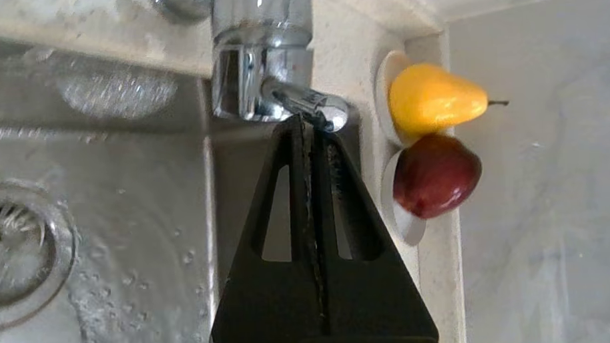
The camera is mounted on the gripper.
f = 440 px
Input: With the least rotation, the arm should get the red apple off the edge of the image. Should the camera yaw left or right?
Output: left
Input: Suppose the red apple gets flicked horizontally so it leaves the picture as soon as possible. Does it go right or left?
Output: right
